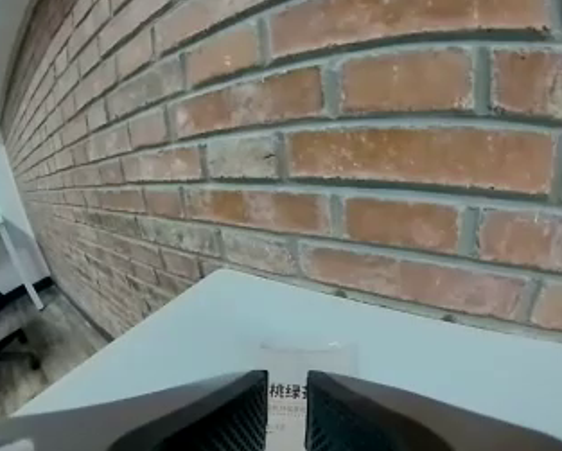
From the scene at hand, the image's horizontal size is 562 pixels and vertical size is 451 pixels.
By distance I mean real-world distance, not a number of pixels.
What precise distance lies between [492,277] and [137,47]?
51.4 cm

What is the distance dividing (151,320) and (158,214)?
0.214 meters

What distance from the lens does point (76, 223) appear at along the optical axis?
0.797m

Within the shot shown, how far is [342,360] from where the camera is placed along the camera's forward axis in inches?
8.09

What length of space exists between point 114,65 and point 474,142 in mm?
513

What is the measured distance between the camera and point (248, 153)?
292mm

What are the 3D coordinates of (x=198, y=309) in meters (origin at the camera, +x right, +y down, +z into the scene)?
(-0.097, 0.097, 0.299)

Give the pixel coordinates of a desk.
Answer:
(31,270)

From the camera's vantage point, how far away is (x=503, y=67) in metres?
0.141

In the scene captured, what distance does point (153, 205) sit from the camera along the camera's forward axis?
0.445 meters

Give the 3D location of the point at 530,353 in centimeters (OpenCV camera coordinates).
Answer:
(21.7, 10.7, 16.7)

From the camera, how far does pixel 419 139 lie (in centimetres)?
19.4

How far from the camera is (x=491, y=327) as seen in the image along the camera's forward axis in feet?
0.665

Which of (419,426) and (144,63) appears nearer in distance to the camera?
(419,426)

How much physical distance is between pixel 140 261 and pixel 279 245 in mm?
404

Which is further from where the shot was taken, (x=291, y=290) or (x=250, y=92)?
(x=291, y=290)

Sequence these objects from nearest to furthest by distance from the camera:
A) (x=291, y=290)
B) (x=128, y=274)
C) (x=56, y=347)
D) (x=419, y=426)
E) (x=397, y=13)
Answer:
(x=419, y=426) → (x=397, y=13) → (x=291, y=290) → (x=128, y=274) → (x=56, y=347)

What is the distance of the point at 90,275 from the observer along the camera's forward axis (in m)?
0.936
